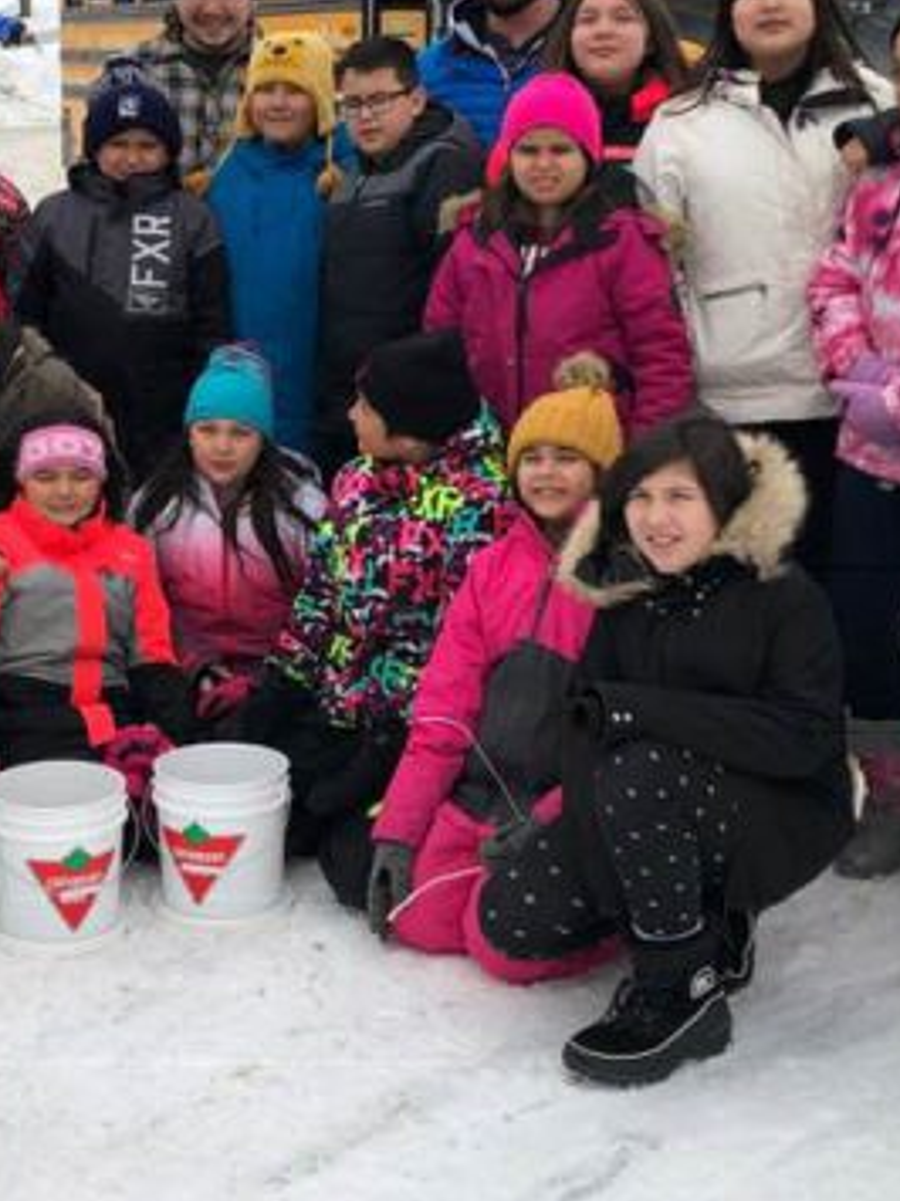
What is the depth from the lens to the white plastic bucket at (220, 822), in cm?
360.2
